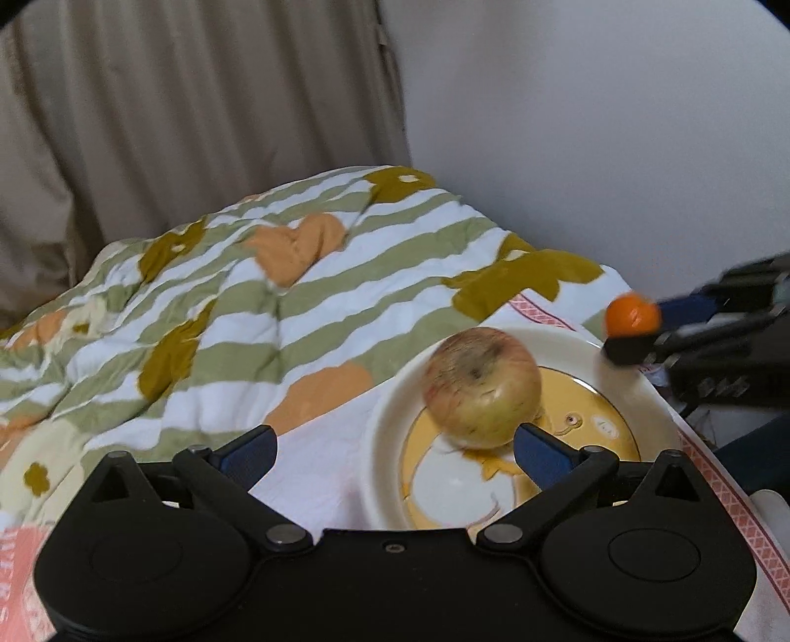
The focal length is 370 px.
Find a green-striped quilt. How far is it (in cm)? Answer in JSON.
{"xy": [246, 306], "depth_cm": 59.2}
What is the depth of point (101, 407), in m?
0.499
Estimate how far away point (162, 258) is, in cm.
82.5
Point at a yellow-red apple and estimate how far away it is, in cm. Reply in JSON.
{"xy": [481, 388], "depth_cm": 19.3}
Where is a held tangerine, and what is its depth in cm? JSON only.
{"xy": [632, 313], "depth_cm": 17.7}
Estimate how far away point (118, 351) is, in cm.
58.2
